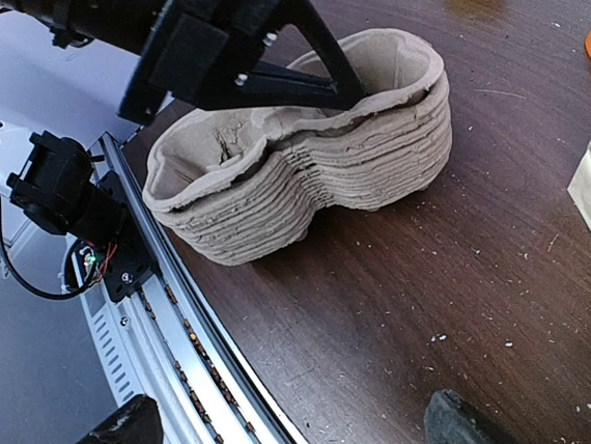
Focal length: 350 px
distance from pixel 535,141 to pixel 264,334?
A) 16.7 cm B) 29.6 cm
B
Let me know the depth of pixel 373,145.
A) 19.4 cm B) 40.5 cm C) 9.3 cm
A
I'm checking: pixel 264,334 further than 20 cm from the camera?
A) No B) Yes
B
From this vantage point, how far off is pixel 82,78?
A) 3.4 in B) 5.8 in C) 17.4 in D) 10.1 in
C
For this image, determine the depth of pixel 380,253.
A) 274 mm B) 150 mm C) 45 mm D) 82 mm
A
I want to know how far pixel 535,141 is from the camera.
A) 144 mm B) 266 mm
B
